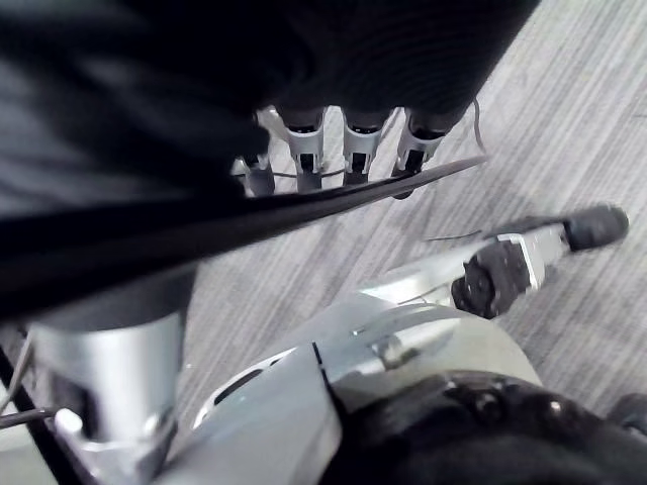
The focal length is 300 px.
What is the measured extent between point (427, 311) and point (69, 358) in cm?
15.5

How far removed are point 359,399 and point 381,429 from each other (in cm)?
1.4

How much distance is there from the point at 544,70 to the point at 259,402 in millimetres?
871

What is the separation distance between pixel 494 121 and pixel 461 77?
2.500 feet

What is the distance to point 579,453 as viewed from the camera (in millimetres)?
80

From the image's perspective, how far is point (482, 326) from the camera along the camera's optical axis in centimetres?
16.5

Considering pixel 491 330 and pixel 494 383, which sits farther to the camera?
pixel 491 330

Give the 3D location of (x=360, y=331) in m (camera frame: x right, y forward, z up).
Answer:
(0.024, 0.160, -0.041)

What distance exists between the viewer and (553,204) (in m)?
0.646

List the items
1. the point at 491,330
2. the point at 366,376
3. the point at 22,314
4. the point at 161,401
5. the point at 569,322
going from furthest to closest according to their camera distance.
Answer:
the point at 569,322, the point at 491,330, the point at 366,376, the point at 161,401, the point at 22,314

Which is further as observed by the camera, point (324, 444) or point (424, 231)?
point (424, 231)

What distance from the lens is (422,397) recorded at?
0.103 m

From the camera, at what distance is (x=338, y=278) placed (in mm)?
847

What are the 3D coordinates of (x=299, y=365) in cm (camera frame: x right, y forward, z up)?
(-0.7, 13.8, -5.0)

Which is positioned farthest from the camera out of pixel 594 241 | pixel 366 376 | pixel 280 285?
pixel 280 285

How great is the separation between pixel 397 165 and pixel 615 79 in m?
0.787

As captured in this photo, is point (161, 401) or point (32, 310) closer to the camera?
point (32, 310)

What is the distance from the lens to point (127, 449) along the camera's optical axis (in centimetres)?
7.0

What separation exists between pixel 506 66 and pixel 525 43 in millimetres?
56

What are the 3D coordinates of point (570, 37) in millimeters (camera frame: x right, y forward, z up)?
(540, 631, 459)

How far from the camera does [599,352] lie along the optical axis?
61.2 centimetres

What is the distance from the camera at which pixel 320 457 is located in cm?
8.8

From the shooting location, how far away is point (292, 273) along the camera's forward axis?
2.941 ft
